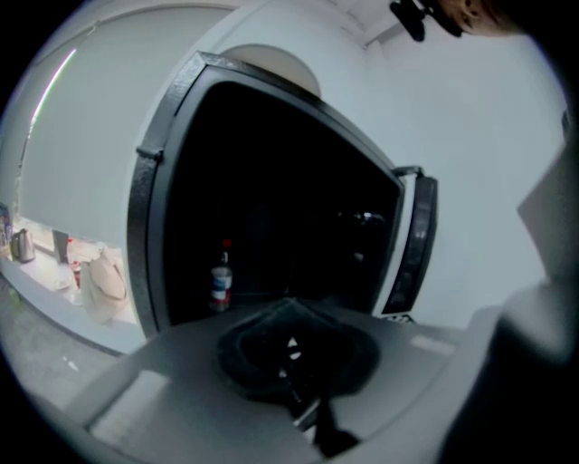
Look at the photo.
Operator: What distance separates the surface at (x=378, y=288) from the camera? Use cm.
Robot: Maybe 23.2 cm.
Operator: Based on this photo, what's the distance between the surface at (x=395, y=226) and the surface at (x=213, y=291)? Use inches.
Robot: About 17.9 in apart.
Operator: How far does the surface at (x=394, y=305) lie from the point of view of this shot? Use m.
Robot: Its depth is about 0.202 m.
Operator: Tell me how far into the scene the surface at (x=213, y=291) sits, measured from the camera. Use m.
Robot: Roughly 0.327 m from the viewpoint.
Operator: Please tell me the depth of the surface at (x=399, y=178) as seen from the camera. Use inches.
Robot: The depth is 8.1 in.
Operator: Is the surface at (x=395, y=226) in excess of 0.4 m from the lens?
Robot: nope
